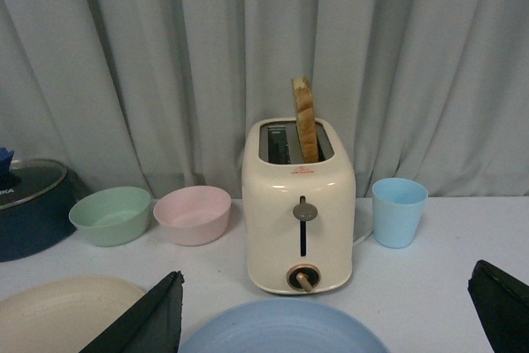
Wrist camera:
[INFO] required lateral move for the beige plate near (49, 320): Left.
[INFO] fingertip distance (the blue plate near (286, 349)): 29.7 cm.
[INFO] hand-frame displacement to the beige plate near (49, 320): 27.6 cm to the left, 25.6 cm down, 19.7 cm forward.
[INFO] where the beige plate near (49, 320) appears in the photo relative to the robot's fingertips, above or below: Below.
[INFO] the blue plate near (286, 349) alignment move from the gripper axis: 0.6 cm to the left, 25.1 cm down.
